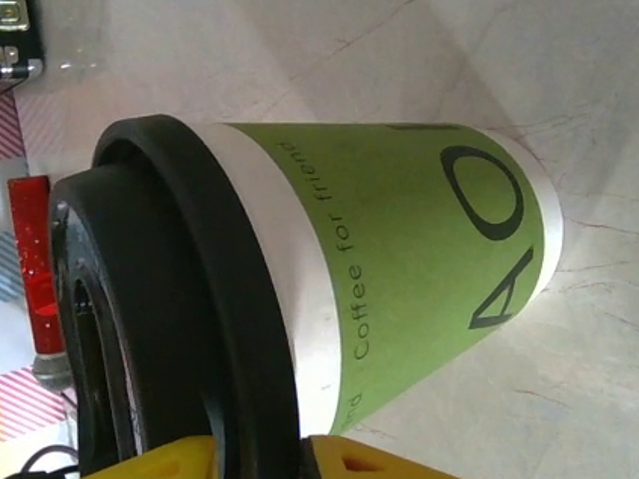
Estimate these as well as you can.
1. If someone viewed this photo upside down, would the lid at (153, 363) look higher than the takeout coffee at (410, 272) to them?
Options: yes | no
yes
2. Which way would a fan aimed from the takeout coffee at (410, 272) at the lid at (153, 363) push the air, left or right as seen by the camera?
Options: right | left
left
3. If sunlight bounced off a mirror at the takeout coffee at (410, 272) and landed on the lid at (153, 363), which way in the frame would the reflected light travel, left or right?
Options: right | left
left
